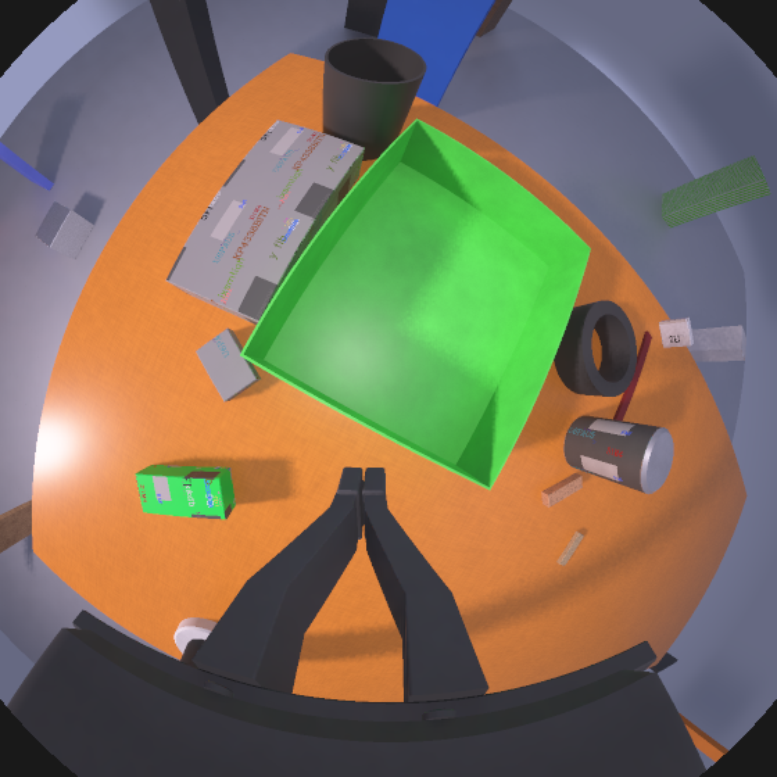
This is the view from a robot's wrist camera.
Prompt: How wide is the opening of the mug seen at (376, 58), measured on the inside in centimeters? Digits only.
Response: 8.1

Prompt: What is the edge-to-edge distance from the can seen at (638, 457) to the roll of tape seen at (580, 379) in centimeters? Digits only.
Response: 2.5

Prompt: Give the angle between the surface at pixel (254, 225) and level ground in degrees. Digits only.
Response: 0

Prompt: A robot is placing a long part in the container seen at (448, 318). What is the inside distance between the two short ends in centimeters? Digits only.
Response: 24.8

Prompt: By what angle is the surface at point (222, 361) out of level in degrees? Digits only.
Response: 0

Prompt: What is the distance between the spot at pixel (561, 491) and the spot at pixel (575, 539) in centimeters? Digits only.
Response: 9.8

